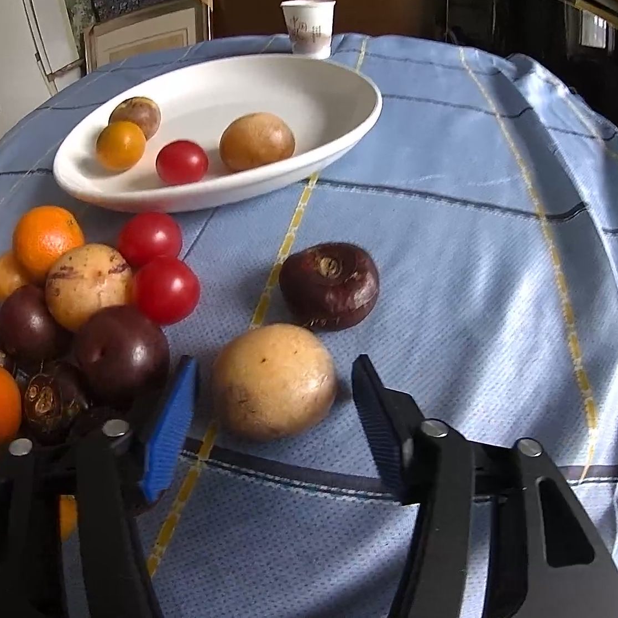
Q1. Could you check which is nearer to the camera, the pale tan round fruit located at (273, 382) or the dark brown flattened fruit located at (329, 285)?
(a) the dark brown flattened fruit
(b) the pale tan round fruit
A1. b

Q2. The white oval bowl or the blue checked tablecloth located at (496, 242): which one is nearer the camera?
(a) the white oval bowl
(b) the blue checked tablecloth
A2. b

Q3. I'm curious how wide the dark brown flattened fruit located at (329, 285) is.
(a) 0.4 inches
(b) 0.8 inches
(c) 1.6 inches
(d) 0.2 inches
A3. c

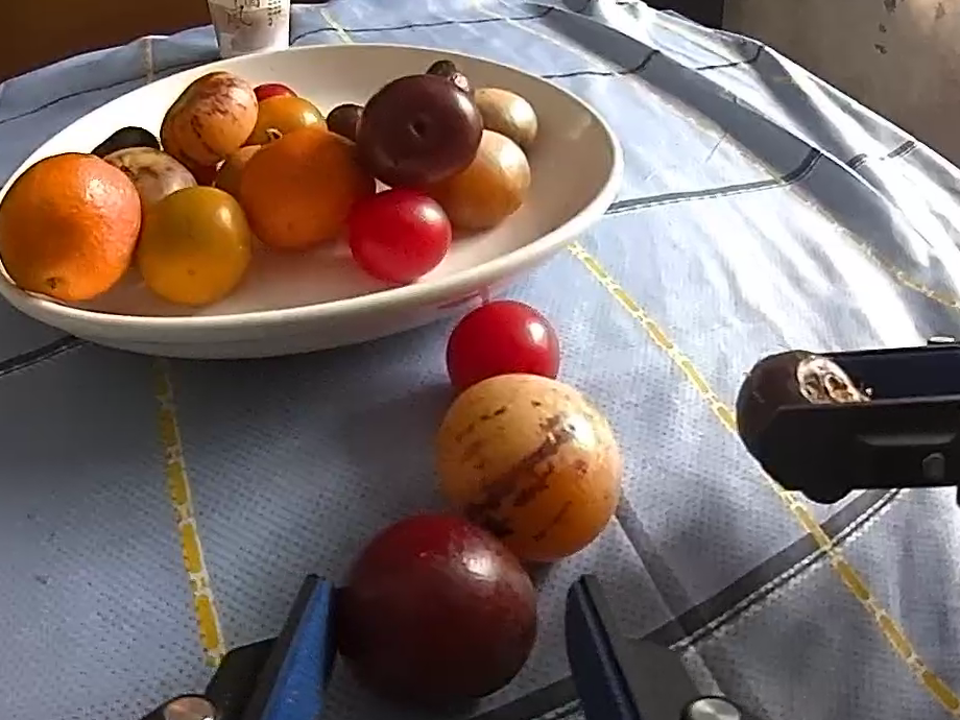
Q4. I'm curious how wide the nearby purple plum is.
(a) 1.5 inches
(b) 2.9 inches
A4. a

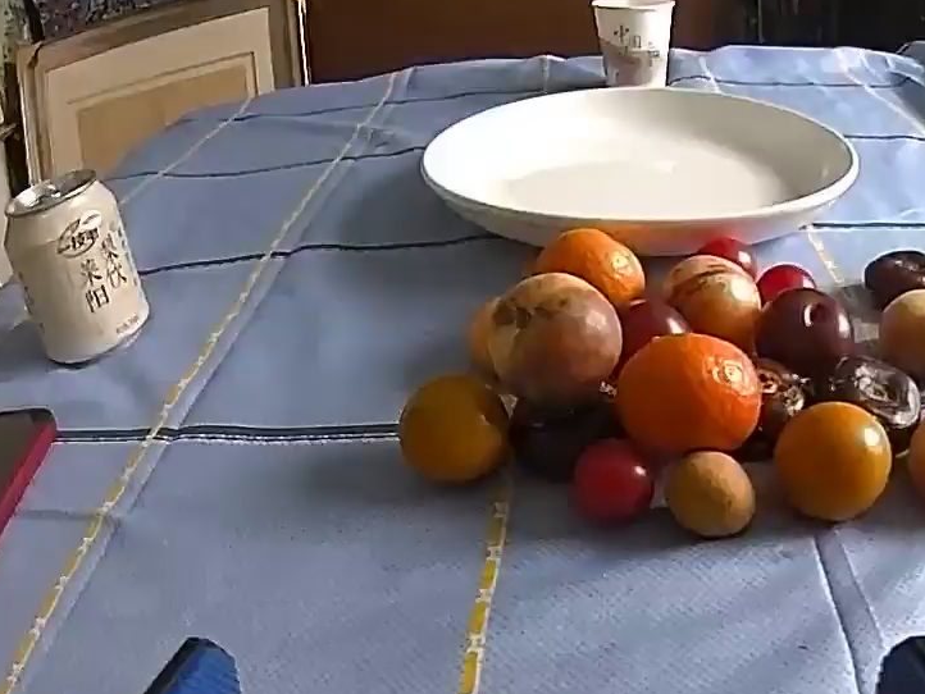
Q5. I'm curious how wide the tangerine is.
(a) 3.9 inches
(b) 1.8 inches
(c) 8.1 inches
(d) 17.1 inches
A5. b

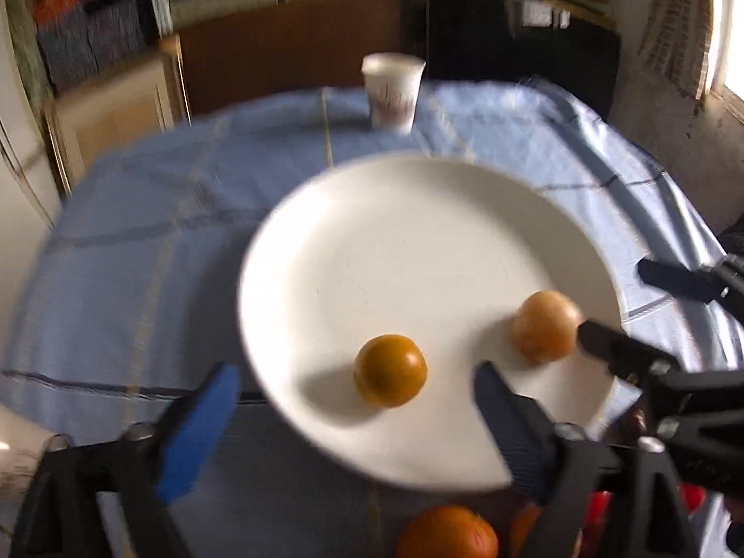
Q6. I'm curious how wide the small deep-orange fruit located at (390, 369) is.
(a) 1.4 inches
(b) 2.8 inches
A6. a

